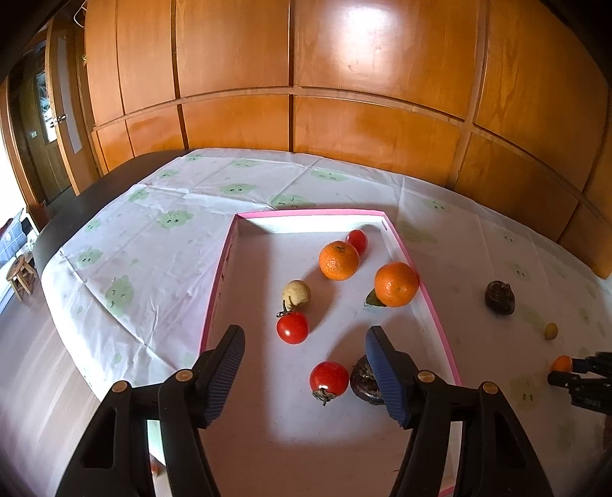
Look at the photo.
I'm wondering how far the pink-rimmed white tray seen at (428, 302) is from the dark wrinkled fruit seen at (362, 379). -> The straight-line distance between the dark wrinkled fruit seen at (362, 379) and the pink-rimmed white tray seen at (428, 302) is 9 cm.
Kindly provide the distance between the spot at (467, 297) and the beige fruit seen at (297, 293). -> The 3D distance between the spot at (467, 297) and the beige fruit seen at (297, 293) comes to 20 cm.
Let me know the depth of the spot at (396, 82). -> From the lens, the spot at (396, 82) is about 33 cm away.
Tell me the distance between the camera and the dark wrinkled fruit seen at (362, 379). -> From the lens, the dark wrinkled fruit seen at (362, 379) is about 15 cm away.
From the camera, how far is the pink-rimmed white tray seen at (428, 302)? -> Seen from the camera, the pink-rimmed white tray seen at (428, 302) lies at a depth of 19 cm.
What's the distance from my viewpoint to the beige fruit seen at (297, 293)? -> The beige fruit seen at (297, 293) lies at roughly 20 cm from the camera.
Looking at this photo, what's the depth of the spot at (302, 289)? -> The spot at (302, 289) sits 20 cm from the camera.
